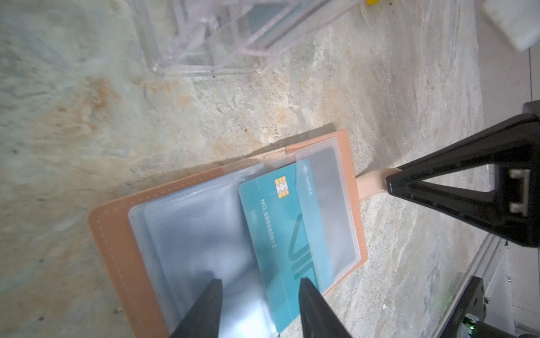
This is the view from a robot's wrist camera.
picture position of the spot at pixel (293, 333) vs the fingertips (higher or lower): lower
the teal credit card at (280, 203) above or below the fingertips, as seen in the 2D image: above
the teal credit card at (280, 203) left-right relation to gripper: right
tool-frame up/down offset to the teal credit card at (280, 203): up by 0.025 meters
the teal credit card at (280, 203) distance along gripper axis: 0.033 meters
